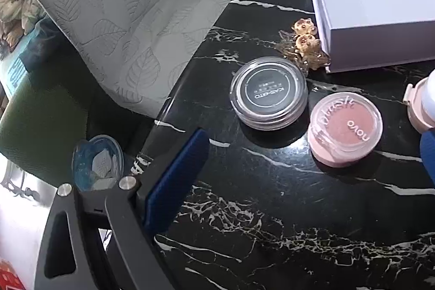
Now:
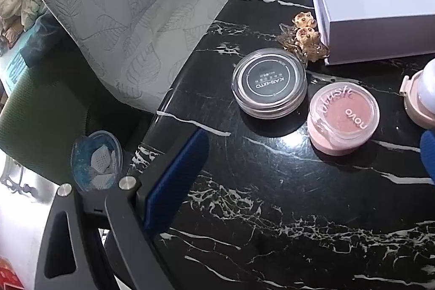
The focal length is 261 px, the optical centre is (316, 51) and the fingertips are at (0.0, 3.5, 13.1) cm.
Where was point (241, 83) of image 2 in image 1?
[239, 93]
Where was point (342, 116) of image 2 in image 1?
[343, 127]
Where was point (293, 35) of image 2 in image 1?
[293, 42]
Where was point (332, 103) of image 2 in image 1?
[333, 115]
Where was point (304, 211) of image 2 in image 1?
[305, 224]
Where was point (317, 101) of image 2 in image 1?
[317, 113]
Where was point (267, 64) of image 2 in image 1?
[266, 73]
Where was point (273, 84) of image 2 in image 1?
[273, 95]
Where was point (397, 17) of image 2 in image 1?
[399, 24]
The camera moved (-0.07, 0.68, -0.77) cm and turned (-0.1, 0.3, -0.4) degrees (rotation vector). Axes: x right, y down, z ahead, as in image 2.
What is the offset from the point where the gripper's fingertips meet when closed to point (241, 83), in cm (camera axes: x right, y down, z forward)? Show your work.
In image 1: (239, 93)
Lens distortion: small
Corrected for the turn = (239, 93) rotated by (0.1, -0.3, 0.4) degrees = (237, 92)
Disparity in y = 92 − 83 = 9 px, too small to triangulate
Depth by eye ≈ 21.5 cm
Right of the camera ≈ -6.4 cm
Down from the camera ≈ 2.7 cm
From the fingertips = (right, down, depth) − fingertips = (-6.4, 2.7, 21.5) − (0.0, 3.5, 13.1) = (-6.4, -0.8, 8.4) cm
Would the fingertips close on that exact spot? no
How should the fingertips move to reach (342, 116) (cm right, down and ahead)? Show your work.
In image 1: (343, 127)
Lens distortion: too large to triangulate
Depth by eye ≈ 19.4 cm
Right of the camera ≈ 2.0 cm
Down from the camera ≈ 5.0 cm
From the fingertips = (right, down, depth) − fingertips = (2.0, 5.0, 19.4) − (0.0, 3.5, 13.1) = (2.0, 1.5, 6.3) cm
Would the fingertips close on that exact spot? no
